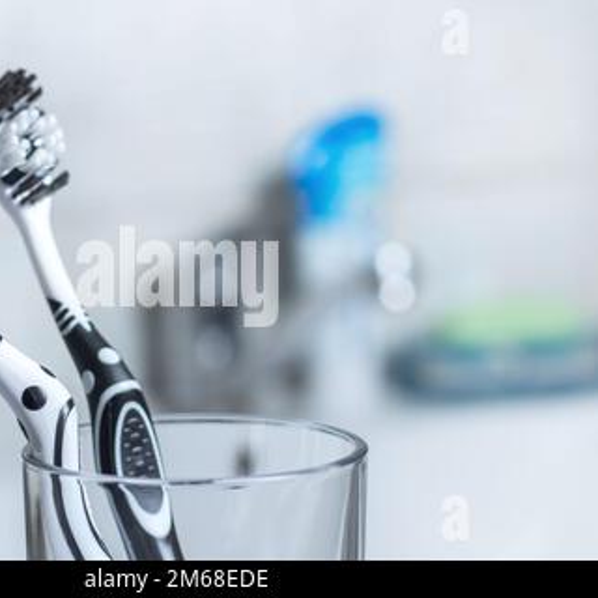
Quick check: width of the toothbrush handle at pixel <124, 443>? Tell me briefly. About 1.4 cm.
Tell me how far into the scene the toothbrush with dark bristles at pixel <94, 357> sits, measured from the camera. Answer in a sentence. The camera is 41.2 cm from the toothbrush with dark bristles at pixel <94, 357>.
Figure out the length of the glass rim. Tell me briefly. Somewhere around 7.2 cm.
